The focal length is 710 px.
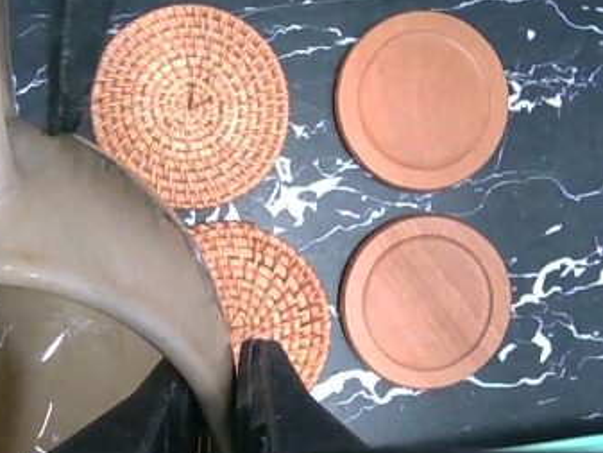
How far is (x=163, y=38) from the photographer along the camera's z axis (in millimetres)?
342

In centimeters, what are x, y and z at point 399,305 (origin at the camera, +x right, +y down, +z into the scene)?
(5.0, 4.0, 36.0)

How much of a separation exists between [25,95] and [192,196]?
0.093 meters

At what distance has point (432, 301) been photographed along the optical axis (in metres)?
0.363

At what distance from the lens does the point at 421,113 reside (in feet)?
1.188

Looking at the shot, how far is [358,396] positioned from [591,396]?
129mm

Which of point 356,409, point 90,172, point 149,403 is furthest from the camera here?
point 356,409

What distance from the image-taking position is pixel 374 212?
1.196ft

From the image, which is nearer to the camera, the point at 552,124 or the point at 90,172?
the point at 90,172

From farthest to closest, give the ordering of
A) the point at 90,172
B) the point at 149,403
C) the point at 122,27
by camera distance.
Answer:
the point at 122,27 > the point at 90,172 > the point at 149,403

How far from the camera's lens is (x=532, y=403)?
37.8 cm

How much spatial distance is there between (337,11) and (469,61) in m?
0.072

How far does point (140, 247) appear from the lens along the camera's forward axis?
113 mm

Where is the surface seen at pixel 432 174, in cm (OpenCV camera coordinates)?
(6.5, -2.6, 36.2)

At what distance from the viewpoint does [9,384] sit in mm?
168

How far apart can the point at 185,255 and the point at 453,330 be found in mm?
261

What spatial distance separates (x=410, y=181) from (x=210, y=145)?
0.102m

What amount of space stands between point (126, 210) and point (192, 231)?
22.6cm

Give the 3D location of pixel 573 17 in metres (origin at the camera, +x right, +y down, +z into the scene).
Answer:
(0.142, -0.109, 0.384)

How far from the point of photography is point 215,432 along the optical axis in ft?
0.378

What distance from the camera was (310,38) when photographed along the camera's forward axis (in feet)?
1.180

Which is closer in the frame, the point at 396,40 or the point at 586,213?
the point at 396,40
